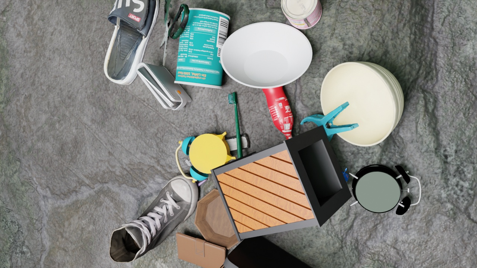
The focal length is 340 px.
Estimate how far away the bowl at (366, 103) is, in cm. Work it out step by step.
Edge pixels: (361, 61), (361, 146)
True span parallel to the image plane ≈ 15.0 cm
Span in pixels = 146 - 61 = 85 px
Distance = focal length · true span / span in pixels = 340 · 15.0 / 85 = 60.0 cm
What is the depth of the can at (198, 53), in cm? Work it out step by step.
Edge pixels: (207, 9), (197, 86)
True span parallel to the image plane ≈ 16.0 cm
Span in pixels = √((207 - 197)² + (86 - 9)²) = 78 px
Distance = focal length · true span / span in pixels = 340 · 16.0 / 78 = 69.7 cm
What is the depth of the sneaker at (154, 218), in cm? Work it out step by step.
Edge pixels: (112, 259), (195, 184)
True span parallel to the image plane ≈ 24.9 cm
Span in pixels = √((195 - 112)² + (259 - 184)²) = 112 px
Distance = focal length · true span / span in pixels = 340 · 24.9 / 112 = 75.6 cm
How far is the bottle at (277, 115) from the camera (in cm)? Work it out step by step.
Edge pixels: (272, 87), (289, 138)
True span parallel to the image plane ≈ 10.8 cm
Span in pixels = √((289 - 272)² + (138 - 87)²) = 54 px
Distance = focal length · true span / span in pixels = 340 · 10.8 / 54 = 68.0 cm
